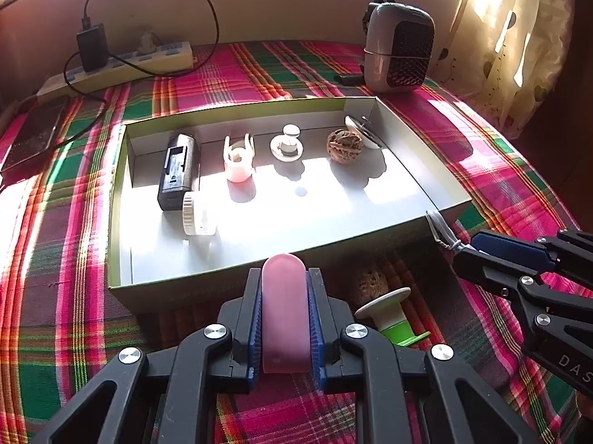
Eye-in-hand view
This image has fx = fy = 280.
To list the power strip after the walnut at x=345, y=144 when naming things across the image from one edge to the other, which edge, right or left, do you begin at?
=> Right.
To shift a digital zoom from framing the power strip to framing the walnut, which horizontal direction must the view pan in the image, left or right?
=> Right.
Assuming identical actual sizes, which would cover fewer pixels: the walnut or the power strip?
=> The power strip.
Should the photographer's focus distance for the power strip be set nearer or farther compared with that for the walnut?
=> Farther.
